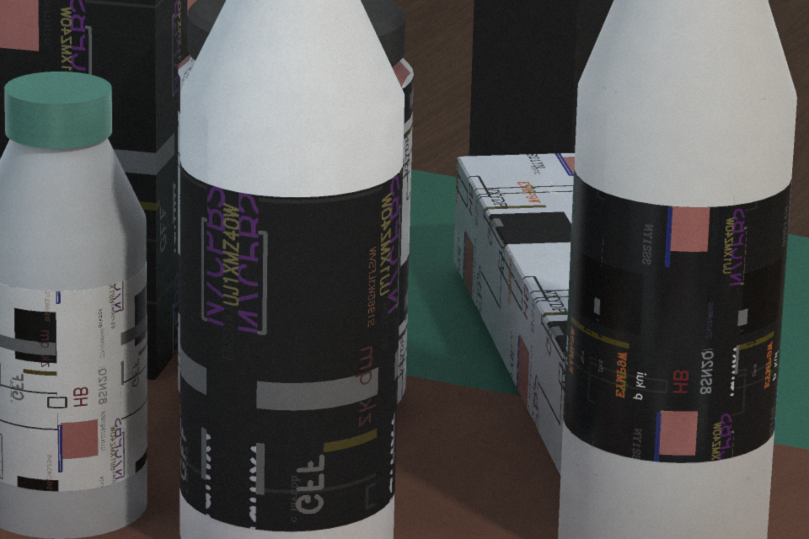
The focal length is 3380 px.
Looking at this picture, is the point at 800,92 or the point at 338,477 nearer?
the point at 338,477

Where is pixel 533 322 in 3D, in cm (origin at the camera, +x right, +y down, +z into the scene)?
(4.0, 1.6, 105.3)

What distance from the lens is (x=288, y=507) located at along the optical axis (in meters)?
0.942

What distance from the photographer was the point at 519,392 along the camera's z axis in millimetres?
1078

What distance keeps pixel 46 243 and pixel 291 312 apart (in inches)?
2.90

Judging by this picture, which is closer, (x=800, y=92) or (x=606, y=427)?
(x=606, y=427)

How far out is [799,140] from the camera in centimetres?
372.8

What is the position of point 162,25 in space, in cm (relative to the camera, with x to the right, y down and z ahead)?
(-7.5, -7.6, 104.8)

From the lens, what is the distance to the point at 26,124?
0.939 metres

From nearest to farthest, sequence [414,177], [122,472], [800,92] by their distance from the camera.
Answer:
1. [122,472]
2. [414,177]
3. [800,92]

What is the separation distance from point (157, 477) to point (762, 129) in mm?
224

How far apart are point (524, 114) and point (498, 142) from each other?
0.034m

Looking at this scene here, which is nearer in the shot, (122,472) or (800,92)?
(122,472)

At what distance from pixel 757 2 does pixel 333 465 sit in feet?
0.569

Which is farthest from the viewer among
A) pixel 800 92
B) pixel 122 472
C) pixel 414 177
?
pixel 800 92

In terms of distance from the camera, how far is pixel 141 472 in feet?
3.224

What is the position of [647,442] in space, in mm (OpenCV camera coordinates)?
(67, 48, 932)

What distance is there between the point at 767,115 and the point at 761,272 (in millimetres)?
45

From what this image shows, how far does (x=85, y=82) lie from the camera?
37.53 inches

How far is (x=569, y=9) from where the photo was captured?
256.1 cm

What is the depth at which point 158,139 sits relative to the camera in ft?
3.465

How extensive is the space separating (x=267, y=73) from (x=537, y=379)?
0.186 m

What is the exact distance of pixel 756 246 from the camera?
91.8 cm
